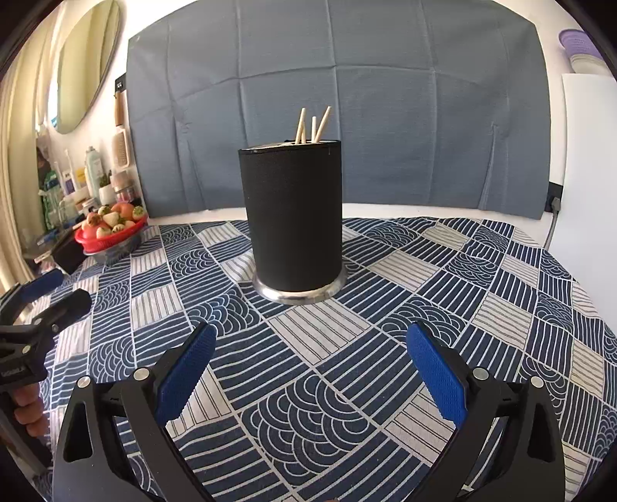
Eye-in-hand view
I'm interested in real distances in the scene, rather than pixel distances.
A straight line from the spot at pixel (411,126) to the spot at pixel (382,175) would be 12.6 centimetres long.
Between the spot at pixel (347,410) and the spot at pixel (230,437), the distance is 8.6 centimetres.
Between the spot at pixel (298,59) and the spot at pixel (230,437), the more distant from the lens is the spot at pixel (298,59).
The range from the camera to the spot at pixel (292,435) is 12.8 centimetres.
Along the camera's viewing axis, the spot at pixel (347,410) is 14.3 centimetres out.
